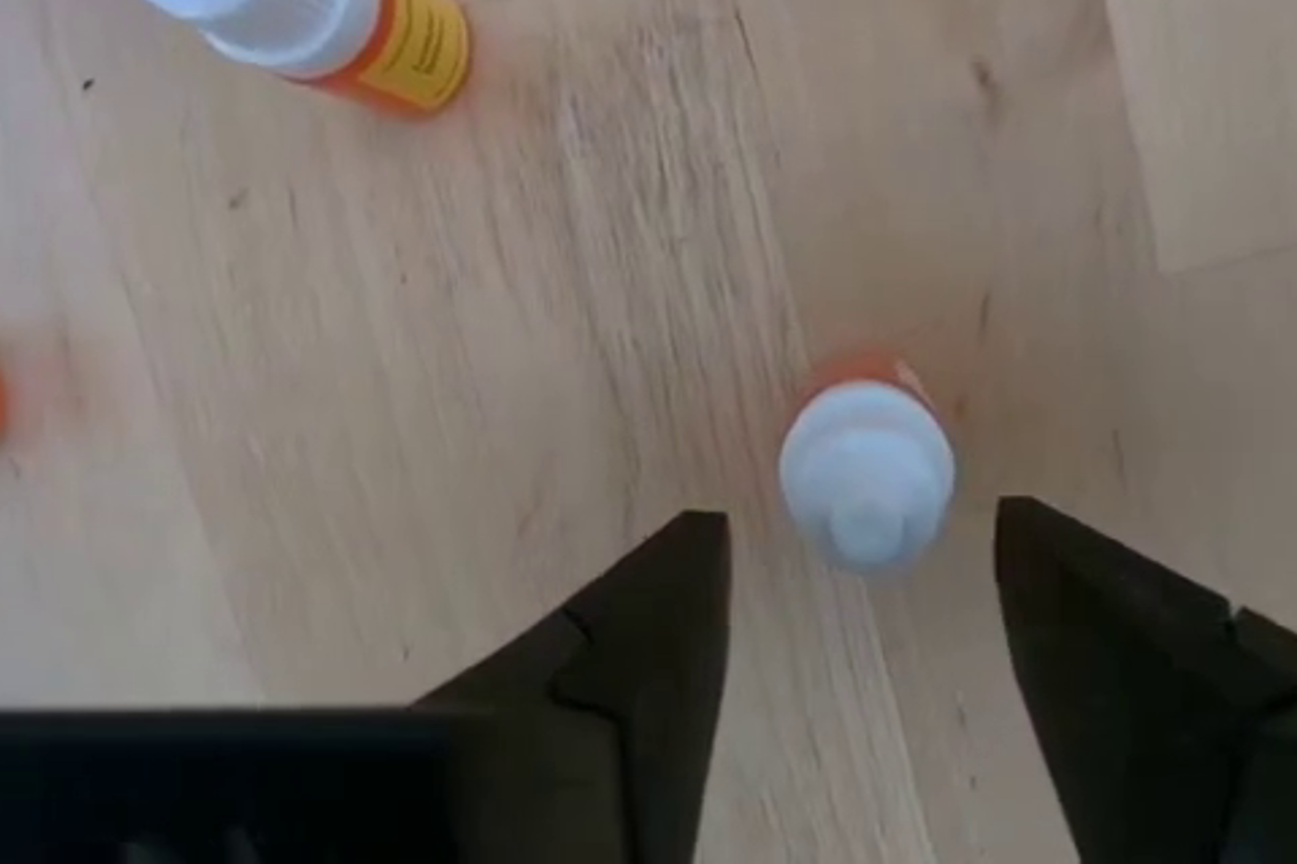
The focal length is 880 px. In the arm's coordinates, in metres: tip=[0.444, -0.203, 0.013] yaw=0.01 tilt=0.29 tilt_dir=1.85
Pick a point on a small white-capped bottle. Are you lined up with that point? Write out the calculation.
Small white-capped bottle: pixel (865, 469)
Where the gripper would land: (865, 531)
Offset right in the picture ≈ -0.001 m
Offset up in the picture ≈ 0.013 m
Picture right, in the arm's axes = (cos(yaw), sin(yaw)) = (cos(0.01), sin(0.01)) = (1.000, 0.010)
Picture up, in the arm's axes = (-sin(yaw), cos(yaw)) = (-0.010, 1.000)
Move = offset right × picture right + offset up × picture up = -0.001 × (1.000, 0.010) + 0.013 × (-0.010, 1.000) = (-0.001, 0.013) m
Goal = tip + move = (0.444, -0.203) + (-0.001, 0.013) = (0.443, -0.190) m
Length of the move = √((-0.001)² + 0.013²) = 0.013 m
Lined up (within 0.02 m)? 0.013 < 0.02, so yes
